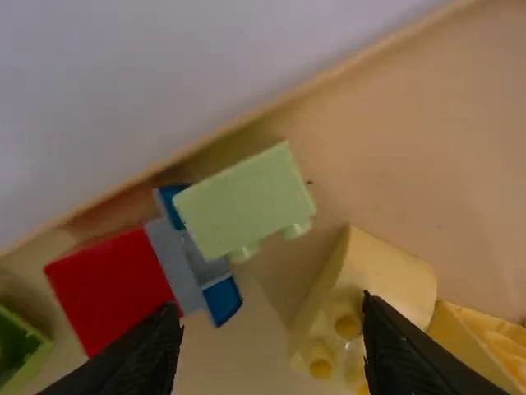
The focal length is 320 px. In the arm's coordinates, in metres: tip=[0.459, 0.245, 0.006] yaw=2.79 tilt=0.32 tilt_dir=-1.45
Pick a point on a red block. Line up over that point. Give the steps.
Red block: at (108, 285)
Spot straight below the gripper: (281, 283)
Gap right in the picture ≈ -0.049 m
Gap up in the picture ≈ 0.009 m
Picture right, in the arm's axes = (cos(yaw), sin(yaw)) = (cos(2.79), sin(2.79)) = (-0.939, 0.344)
Picture up, in the arm's axes = (-sin(yaw), cos(yaw)) = (-0.344, -0.939)
Move = gap right × picture right + gap up × picture up = -0.049 × (-0.939, 0.344) + 0.009 × (-0.344, -0.939) = (0.043, -0.025) m
Target = tip + move = (0.459, 0.245) + (0.043, -0.025) = (0.502, 0.220) m
Distance to move = √(0.043² + (-0.025)²) = 0.050 m
Lined up already (within 0.02 m)? 0.050 ≥ 0.02, so no
